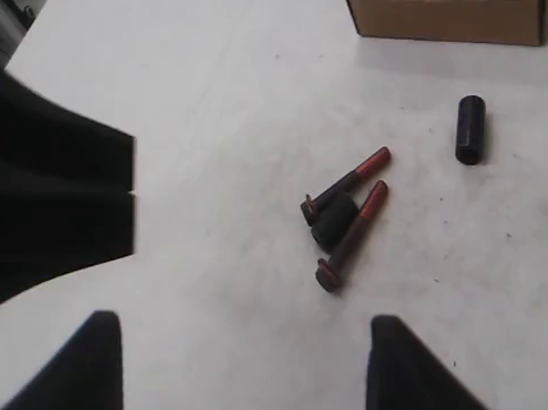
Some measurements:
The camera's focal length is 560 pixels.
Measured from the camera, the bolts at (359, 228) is 34.6 centimetres away.
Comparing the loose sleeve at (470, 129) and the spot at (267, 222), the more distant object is the spot at (267, 222).
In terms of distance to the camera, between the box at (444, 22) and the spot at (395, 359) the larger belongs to the box at (444, 22).
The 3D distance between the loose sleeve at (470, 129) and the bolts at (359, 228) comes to 8.9 centimetres.
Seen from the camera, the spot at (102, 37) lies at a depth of 62.3 centimetres.
